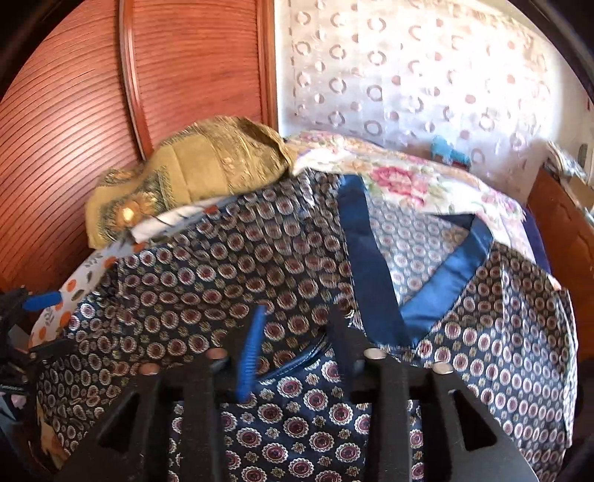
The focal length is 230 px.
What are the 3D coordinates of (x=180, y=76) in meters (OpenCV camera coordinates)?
(-0.399, -0.616, 0.552)

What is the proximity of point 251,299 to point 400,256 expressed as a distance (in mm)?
127

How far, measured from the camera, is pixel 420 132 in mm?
1388

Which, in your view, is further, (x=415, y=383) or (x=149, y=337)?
(x=149, y=337)

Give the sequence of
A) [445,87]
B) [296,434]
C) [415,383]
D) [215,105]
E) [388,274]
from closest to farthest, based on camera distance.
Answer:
[415,383] < [296,434] < [388,274] < [215,105] < [445,87]

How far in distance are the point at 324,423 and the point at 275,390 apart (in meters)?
0.033

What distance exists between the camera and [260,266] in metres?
0.182

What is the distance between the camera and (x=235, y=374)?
0.218 feet

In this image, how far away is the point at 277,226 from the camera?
0.208m

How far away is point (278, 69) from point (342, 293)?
2.144 metres

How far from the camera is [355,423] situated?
3.88 inches

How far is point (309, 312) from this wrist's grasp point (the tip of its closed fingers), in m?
0.024

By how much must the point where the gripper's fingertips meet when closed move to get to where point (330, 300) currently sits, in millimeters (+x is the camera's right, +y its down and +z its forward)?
(22, -5, 28)

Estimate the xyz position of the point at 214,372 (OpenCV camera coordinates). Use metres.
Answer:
(-0.027, 0.038, 0.066)

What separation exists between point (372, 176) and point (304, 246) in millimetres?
748

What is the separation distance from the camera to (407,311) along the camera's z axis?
0.149 metres

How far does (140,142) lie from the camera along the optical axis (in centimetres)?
55.7

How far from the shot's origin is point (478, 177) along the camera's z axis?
1.291 m

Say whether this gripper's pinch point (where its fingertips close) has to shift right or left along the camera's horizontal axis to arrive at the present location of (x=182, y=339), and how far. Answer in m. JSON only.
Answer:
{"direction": "left", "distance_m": 0.077}

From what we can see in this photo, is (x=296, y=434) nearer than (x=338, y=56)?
Yes

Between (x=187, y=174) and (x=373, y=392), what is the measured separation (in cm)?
21.8

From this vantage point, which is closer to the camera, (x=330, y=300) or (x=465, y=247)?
(x=330, y=300)

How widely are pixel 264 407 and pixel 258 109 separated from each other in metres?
1.168

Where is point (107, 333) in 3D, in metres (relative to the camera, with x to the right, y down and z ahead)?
(-0.147, 0.061, 0.130)

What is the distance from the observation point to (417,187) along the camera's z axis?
793 millimetres

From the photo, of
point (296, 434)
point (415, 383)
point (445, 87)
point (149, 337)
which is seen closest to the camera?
point (415, 383)

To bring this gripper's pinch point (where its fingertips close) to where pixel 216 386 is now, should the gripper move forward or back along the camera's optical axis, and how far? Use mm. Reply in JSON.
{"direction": "back", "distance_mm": 69}
